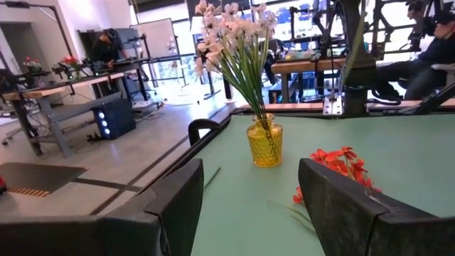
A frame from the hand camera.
**Would you mind estimating how wide the yellow vase is? Reply in plain English.**
Just about 6.7 cm.

**What size is the yellow vase along its longest edge? Reply in plain English.**
I'd put the yellow vase at 9.8 cm.

